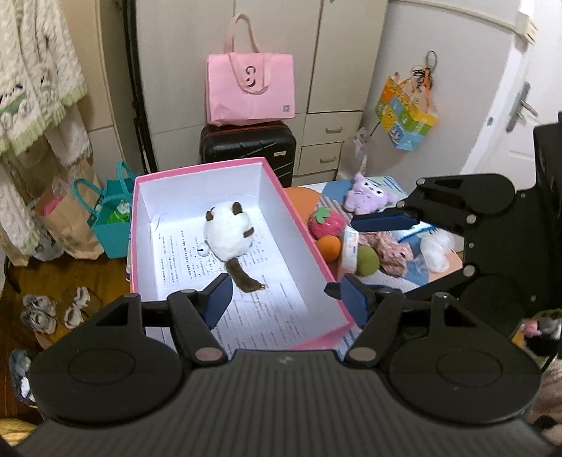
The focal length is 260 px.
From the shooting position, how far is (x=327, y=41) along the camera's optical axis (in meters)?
0.906

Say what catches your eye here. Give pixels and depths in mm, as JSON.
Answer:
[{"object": "white plush cat", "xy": [227, 234], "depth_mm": 356}, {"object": "red strawberry plush", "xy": [327, 221], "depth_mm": 424}, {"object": "floral pouch", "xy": [390, 251], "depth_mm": 367}, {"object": "black suitcase", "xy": [248, 148], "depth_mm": 899}, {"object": "pink tote bag", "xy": [250, 90], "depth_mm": 844}, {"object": "purple plush", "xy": [367, 193], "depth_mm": 490}]

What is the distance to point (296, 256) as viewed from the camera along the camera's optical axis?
345 millimetres

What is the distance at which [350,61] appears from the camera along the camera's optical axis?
39.95 inches

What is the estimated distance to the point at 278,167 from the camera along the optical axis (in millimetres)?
997

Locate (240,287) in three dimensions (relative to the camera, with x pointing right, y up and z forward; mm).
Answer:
(-61, -99, 355)

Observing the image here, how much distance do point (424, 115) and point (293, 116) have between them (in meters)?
0.495

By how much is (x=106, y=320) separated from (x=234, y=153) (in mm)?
872

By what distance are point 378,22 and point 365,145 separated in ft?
2.120

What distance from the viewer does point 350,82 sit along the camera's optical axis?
109.7 cm

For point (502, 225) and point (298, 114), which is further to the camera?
point (298, 114)

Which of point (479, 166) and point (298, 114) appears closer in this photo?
point (479, 166)

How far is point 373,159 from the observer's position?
1294 mm

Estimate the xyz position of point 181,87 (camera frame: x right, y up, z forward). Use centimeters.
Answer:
(-37.9, 47.9, 83.3)

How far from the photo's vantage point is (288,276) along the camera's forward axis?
14.92 inches

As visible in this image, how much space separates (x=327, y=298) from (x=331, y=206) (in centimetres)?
25.8

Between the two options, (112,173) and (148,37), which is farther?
(112,173)

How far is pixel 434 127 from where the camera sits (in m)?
0.855
